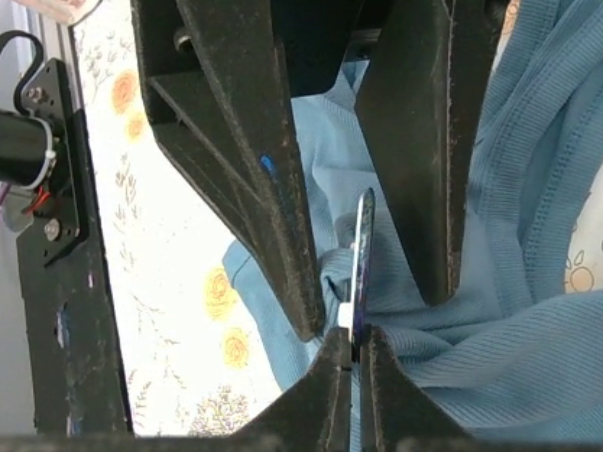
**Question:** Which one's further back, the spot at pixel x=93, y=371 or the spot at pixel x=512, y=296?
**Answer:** the spot at pixel x=93, y=371

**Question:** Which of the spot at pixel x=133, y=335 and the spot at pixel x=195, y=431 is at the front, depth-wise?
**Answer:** the spot at pixel x=195, y=431

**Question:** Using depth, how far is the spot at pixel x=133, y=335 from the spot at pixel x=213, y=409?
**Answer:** 4.0 inches

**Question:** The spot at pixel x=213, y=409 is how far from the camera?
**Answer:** 14.4 inches

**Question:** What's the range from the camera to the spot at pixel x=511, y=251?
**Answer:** 9.7 inches

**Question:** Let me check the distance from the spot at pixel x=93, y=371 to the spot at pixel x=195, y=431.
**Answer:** 5.2 inches

